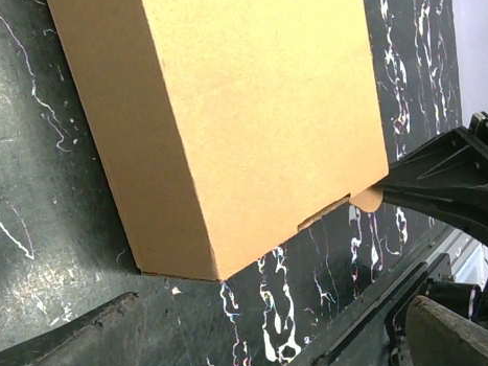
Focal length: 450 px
In the pointing direction, the distance still to close between the jaws and the cardboard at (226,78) is 0.104 m.
Measured sideways from the fingers, the position of the cardboard is 0.022 m left.
